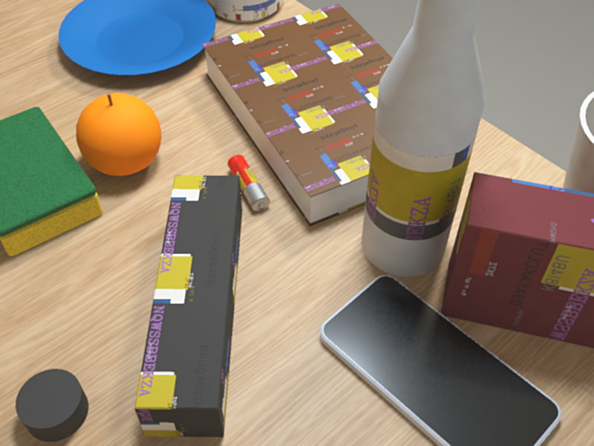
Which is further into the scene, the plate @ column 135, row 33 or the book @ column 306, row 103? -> The plate.
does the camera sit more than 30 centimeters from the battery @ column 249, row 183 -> Yes.
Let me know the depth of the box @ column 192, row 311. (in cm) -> 41.6 centimeters.
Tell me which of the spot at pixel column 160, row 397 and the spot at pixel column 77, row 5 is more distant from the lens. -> The spot at pixel column 77, row 5.
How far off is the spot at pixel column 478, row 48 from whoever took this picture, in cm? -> 205.9 centimeters.
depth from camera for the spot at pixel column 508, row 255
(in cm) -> 39.7 centimeters.
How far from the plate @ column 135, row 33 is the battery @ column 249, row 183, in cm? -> 23.3 centimeters.
